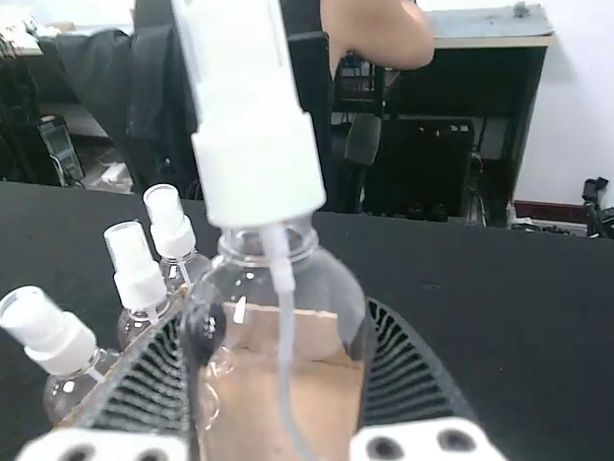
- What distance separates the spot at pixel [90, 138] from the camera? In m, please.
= 2.092
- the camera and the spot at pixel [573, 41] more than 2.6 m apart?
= No.
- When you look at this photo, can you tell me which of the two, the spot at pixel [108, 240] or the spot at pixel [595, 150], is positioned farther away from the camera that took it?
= spot at pixel [595, 150]
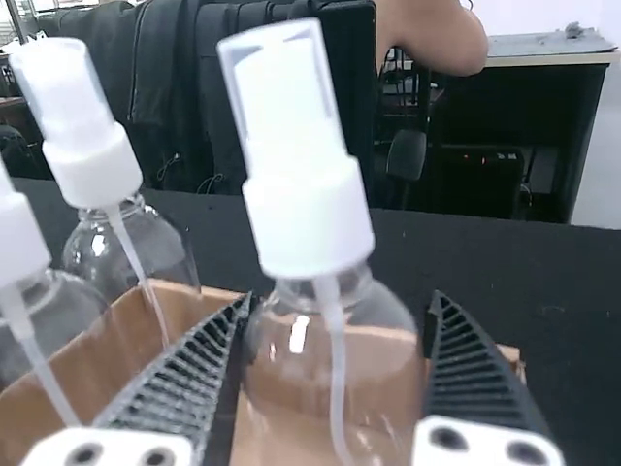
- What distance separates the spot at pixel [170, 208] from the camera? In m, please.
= 0.343
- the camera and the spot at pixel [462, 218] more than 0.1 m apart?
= Yes.
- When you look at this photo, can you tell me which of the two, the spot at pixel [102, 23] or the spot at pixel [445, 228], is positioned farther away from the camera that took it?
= spot at pixel [102, 23]
